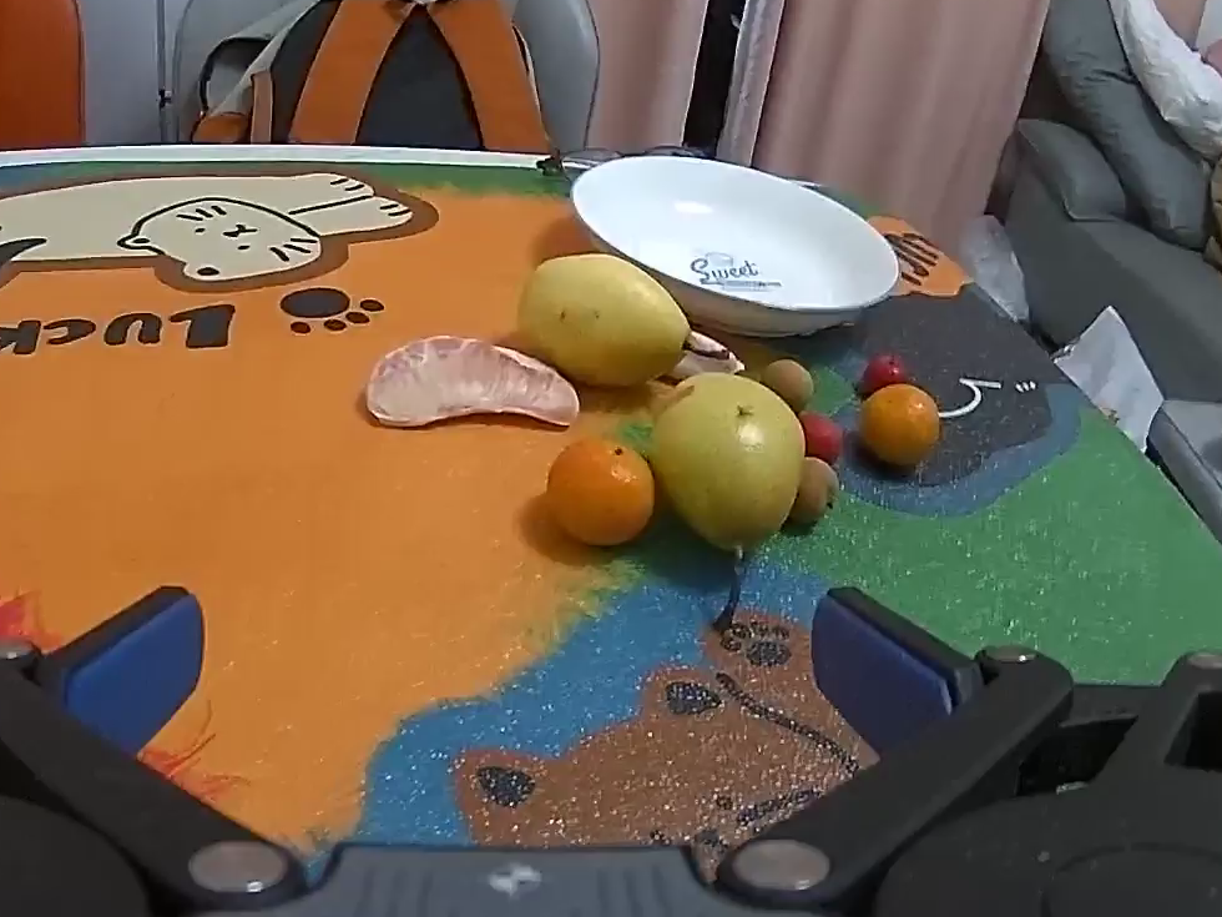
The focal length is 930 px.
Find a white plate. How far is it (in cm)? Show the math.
Pixel: (758, 255)
Edges: (572, 195), (882, 299)
Apparent span = √((882 − 572)² + (299 − 195)²) = 327 px
Real span ≈ 19.7 cm
Depth = focal length × real span / apparent span = 930 × 19.7 / 327 = 56.0 cm
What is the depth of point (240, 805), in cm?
24.7
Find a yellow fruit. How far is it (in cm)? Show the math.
Pixel: (599, 316)
Edges: (528, 284), (677, 359)
Apparent span = √((677 − 528)² + (359 − 284)²) = 167 px
Real span ≈ 7.8 cm
Depth = focal length × real span / apparent span = 930 × 7.8 / 167 = 43.4 cm
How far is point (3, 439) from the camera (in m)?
0.36
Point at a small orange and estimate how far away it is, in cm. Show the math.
Pixel: (599, 485)
Edges: (545, 492), (654, 492)
Apparent span = 654 − 545 = 109 px
Real span ≈ 4.1 cm
Depth = focal length × real span / apparent span = 930 × 4.1 / 109 = 35.0 cm
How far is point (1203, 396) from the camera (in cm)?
141.3
